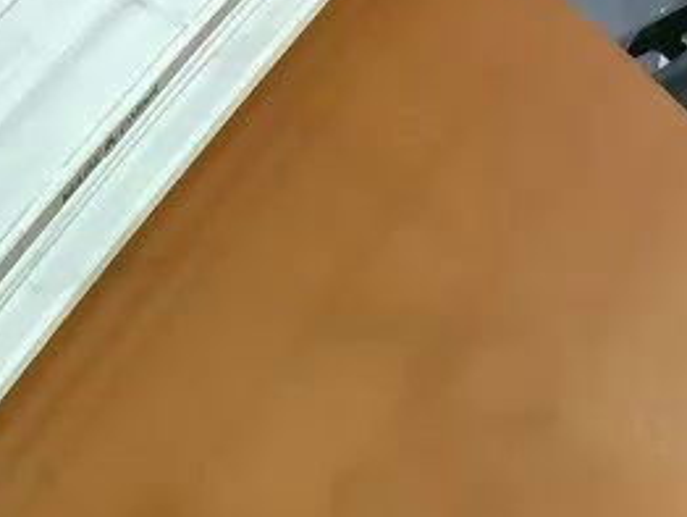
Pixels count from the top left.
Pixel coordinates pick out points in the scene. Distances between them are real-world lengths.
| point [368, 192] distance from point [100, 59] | 4.2 inches |
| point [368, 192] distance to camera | 13.8 inches |
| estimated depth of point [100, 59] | 13.0 inches |
